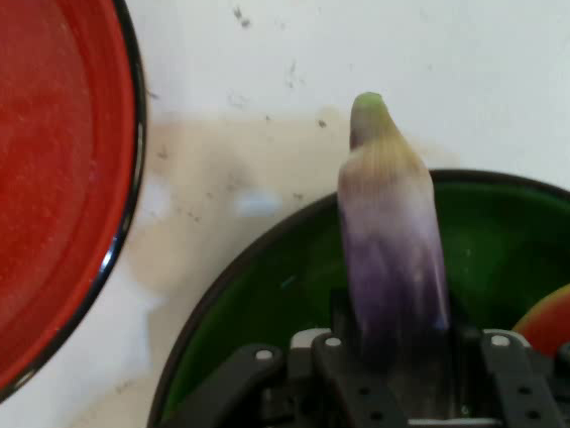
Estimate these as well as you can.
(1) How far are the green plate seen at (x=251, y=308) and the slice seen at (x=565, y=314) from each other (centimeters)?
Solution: 10.8 centimeters
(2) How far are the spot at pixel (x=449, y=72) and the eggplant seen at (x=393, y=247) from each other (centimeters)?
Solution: 13.3 centimeters
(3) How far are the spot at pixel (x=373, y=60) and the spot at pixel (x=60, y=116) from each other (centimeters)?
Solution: 12.9 centimeters
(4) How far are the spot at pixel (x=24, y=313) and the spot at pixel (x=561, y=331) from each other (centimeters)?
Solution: 18.8 centimeters
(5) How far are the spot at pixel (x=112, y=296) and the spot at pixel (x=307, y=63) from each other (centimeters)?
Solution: 12.4 centimeters
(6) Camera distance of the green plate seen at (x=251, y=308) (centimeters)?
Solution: 23.1 centimeters
